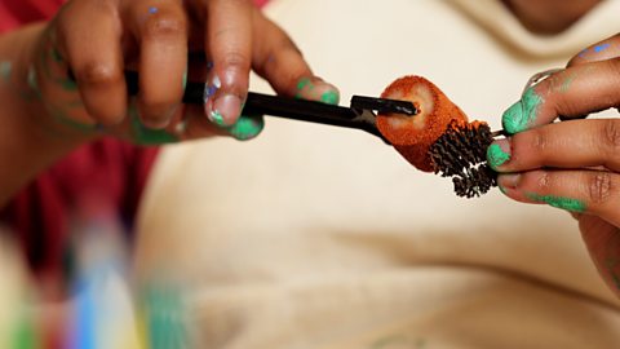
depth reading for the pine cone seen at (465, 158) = 17.1 inches
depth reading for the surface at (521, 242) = 22.0 inches
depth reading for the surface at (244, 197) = 24.1 inches
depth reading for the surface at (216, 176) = 24.6 inches
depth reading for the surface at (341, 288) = 23.0 inches
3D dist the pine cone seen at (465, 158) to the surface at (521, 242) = 5.4 inches
